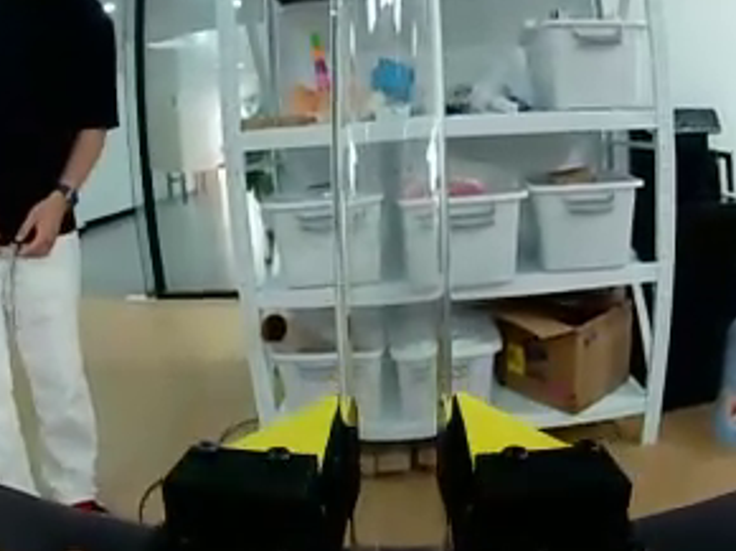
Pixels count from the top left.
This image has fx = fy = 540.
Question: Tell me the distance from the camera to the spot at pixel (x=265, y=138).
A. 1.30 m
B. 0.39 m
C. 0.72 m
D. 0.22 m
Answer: A

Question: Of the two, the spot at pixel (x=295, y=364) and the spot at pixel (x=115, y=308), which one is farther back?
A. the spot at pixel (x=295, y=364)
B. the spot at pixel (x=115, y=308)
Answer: B

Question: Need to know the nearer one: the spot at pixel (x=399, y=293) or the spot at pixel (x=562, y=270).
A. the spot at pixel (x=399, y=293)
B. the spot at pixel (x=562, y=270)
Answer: A

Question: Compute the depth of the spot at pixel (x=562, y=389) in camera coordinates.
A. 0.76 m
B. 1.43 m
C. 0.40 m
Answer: B

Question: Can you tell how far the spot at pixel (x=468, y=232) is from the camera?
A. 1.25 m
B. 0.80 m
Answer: A

